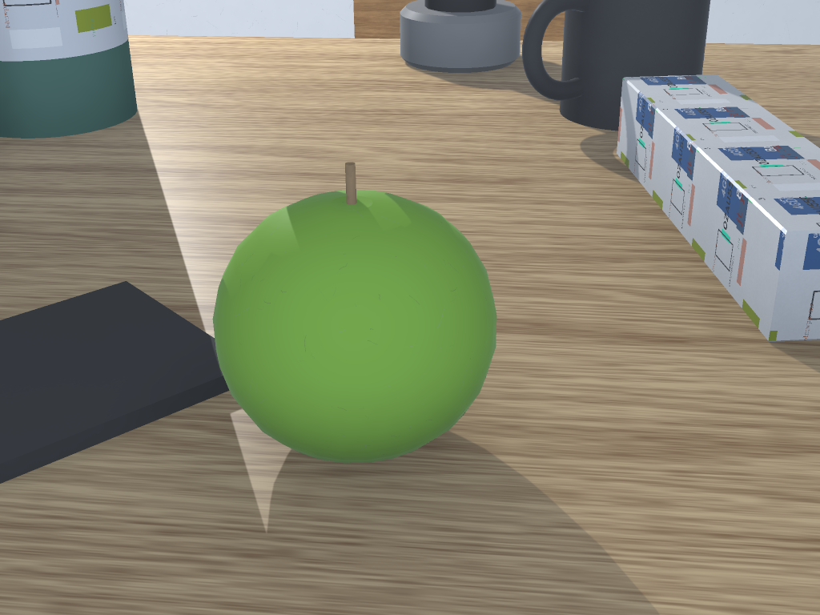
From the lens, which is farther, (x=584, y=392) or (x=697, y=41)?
(x=697, y=41)

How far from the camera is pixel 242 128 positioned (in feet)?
1.81

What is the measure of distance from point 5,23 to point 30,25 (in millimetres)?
12

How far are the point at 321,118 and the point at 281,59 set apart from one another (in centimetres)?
14.7

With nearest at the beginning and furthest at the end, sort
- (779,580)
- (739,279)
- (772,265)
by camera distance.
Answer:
(779,580)
(772,265)
(739,279)

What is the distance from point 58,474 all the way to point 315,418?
0.08 metres

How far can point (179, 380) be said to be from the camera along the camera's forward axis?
30.3 centimetres

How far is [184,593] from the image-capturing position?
23.1 centimetres

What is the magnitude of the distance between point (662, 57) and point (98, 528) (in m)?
0.38

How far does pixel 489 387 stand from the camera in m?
0.31

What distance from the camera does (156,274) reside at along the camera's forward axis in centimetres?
38.5

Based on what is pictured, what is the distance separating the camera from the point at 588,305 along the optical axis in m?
0.36

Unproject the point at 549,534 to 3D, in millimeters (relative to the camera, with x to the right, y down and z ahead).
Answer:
(33, 54, 248)

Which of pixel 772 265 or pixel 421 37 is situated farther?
pixel 421 37

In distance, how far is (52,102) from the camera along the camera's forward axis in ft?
1.75

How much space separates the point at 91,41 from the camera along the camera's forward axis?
533 millimetres

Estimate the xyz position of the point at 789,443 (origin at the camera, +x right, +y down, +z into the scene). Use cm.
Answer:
(10.3, 3.7, 28.1)

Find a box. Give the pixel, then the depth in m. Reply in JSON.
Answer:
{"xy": [732, 192], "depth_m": 0.357}
